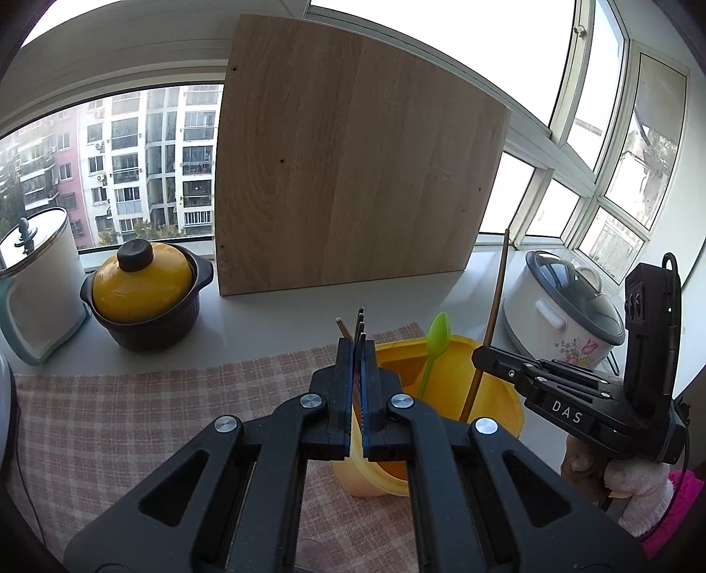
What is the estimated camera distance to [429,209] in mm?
487

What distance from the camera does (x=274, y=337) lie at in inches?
14.02

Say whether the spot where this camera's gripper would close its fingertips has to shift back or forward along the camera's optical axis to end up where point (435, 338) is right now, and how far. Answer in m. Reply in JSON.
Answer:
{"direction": "forward", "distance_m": 0.083}

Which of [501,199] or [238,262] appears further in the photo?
[501,199]

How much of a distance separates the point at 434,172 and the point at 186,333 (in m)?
0.471

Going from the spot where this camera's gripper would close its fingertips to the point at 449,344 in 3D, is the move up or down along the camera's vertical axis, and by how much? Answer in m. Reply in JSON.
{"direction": "down", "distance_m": 0.025}

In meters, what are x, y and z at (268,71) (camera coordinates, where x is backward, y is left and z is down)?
(-0.251, 0.106, -0.255)

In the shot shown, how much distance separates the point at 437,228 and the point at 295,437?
1.696 feet

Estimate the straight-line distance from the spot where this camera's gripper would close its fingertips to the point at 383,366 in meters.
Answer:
0.101

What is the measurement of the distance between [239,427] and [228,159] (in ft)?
1.067

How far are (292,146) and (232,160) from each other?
80 millimetres

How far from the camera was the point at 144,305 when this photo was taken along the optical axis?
0.771 feet

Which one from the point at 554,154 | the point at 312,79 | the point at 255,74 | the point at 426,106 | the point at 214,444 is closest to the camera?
the point at 214,444

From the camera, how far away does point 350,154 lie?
364 millimetres

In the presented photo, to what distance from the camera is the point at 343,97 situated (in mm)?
311

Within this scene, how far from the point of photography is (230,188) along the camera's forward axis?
317mm

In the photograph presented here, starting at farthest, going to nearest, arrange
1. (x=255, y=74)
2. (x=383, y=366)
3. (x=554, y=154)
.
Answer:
1. (x=554, y=154)
2. (x=255, y=74)
3. (x=383, y=366)

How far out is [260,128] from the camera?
29.0 centimetres

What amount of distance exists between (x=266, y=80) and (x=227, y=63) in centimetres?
7.2

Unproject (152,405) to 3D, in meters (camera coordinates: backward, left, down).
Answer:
(-0.219, 0.229, 0.145)

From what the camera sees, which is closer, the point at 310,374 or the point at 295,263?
the point at 310,374

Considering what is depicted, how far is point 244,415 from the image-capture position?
0.830 feet

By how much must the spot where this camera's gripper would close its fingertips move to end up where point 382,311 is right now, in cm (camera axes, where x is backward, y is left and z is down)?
(-32.4, -4.8, 2.1)

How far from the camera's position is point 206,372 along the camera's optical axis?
0.916ft

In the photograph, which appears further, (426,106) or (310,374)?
(426,106)

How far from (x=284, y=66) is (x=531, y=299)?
51.1 cm

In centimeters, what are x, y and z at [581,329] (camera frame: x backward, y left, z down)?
(-31.0, -35.6, 8.0)
